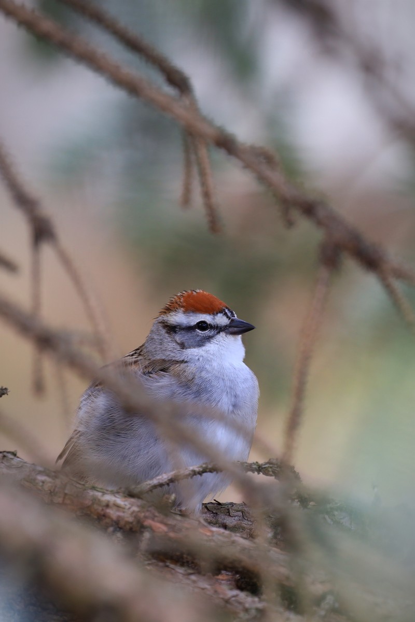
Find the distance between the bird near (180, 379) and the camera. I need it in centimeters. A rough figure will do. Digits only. 39
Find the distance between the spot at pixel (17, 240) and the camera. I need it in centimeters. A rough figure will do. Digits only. 52
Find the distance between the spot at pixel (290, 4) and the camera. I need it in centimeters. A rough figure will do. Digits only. 33
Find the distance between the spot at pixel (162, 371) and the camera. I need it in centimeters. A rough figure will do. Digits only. 39
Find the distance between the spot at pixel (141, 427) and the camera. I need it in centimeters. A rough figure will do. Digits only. 36
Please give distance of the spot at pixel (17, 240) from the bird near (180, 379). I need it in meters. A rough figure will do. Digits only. 0.17
